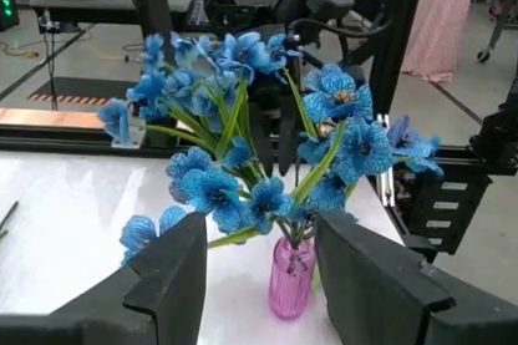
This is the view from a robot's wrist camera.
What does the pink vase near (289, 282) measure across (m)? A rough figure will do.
It's about 0.04m across.
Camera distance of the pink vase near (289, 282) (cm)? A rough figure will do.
Its depth is about 41cm.
